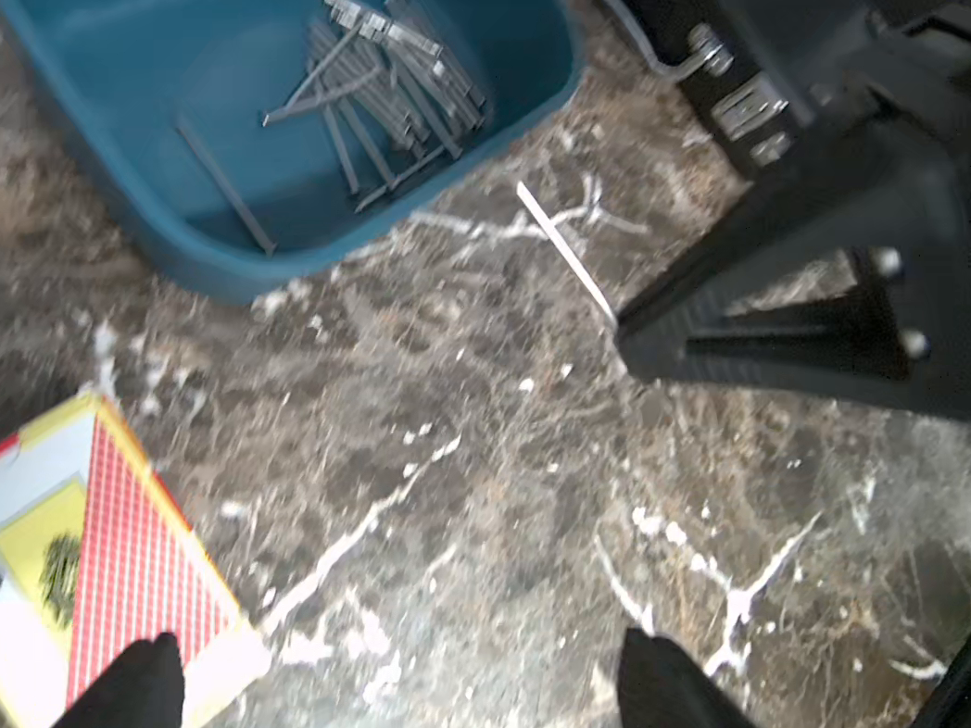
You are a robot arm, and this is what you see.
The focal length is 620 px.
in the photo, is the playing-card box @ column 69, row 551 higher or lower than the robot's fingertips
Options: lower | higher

higher

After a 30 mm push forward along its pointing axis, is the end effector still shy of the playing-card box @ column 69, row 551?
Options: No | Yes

Yes

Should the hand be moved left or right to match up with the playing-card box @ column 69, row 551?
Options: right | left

left

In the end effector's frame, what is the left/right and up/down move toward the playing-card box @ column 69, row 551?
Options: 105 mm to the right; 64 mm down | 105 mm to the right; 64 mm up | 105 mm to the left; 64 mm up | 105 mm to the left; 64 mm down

105 mm to the left; 64 mm down

